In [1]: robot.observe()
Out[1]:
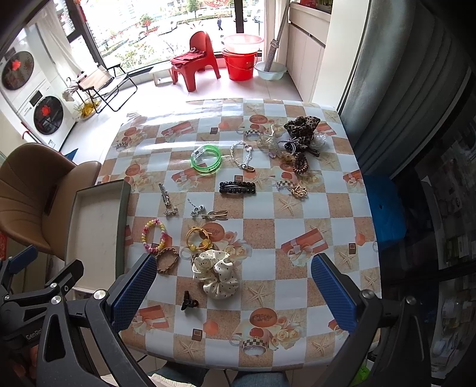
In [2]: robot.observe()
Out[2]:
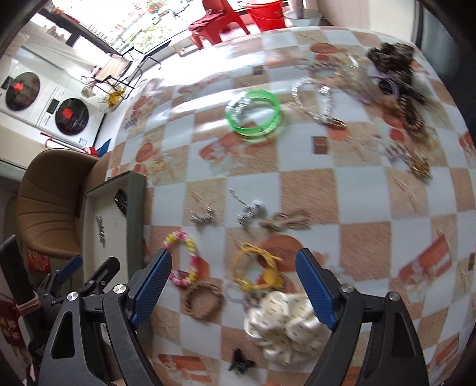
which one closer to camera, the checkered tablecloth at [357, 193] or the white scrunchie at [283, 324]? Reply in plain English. It's the white scrunchie.
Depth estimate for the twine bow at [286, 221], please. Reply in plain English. Looks like 0.195 m.
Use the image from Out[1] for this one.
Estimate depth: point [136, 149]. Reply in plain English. It's about 0.495 m away.
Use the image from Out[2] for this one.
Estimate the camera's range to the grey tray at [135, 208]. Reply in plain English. Estimated at 0.263 m.
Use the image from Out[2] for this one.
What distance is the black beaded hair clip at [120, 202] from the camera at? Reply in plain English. It's roughly 0.295 m from the lens.
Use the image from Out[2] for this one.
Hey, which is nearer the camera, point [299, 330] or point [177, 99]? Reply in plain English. Going with point [299, 330].
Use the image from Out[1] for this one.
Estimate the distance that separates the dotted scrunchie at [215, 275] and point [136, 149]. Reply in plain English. About 0.438 m.
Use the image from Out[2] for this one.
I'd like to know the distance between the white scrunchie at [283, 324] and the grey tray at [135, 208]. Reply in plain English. Around 0.264 m.
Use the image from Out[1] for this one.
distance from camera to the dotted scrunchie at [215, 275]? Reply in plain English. Its depth is about 0.325 m.
